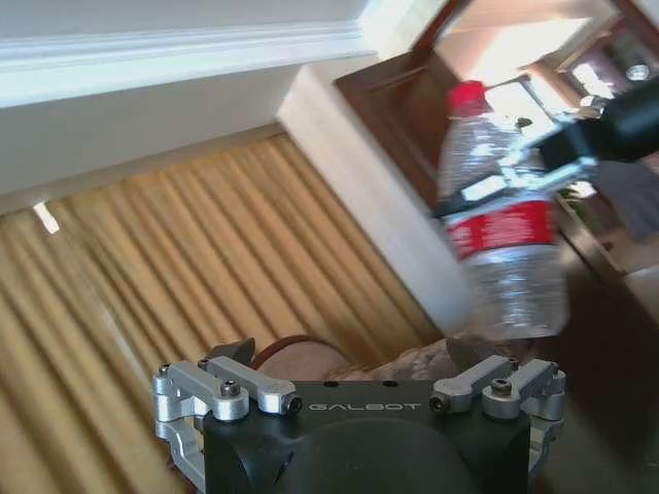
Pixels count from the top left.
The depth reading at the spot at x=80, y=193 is 7.2 feet.
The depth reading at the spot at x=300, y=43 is 7.6 feet.
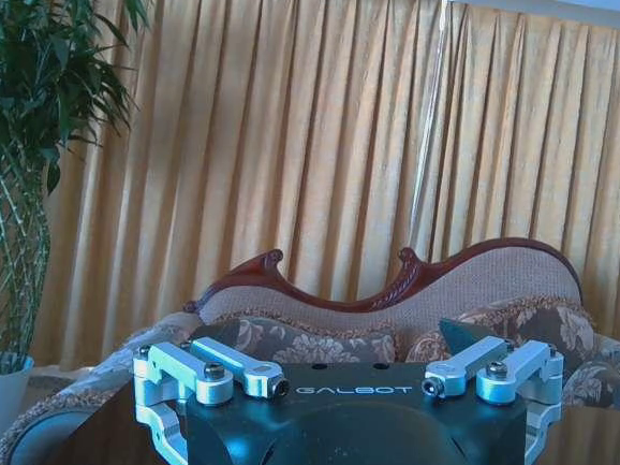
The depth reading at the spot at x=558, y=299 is 5.1 feet.
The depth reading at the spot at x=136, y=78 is 7.3 feet.
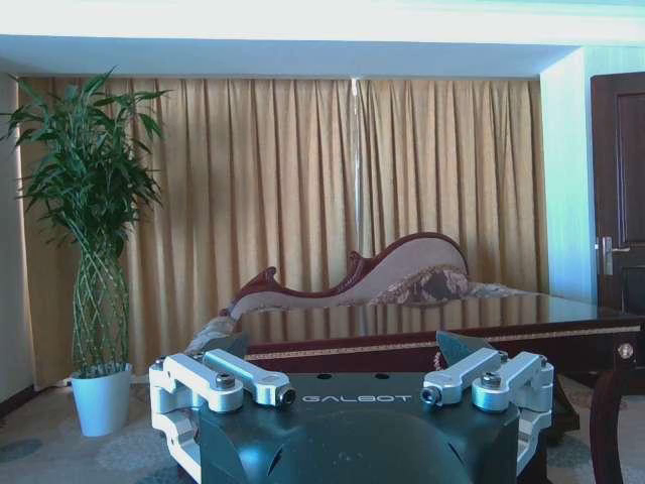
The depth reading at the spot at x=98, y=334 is 7.8 feet.
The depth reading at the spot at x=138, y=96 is 8.0 feet.
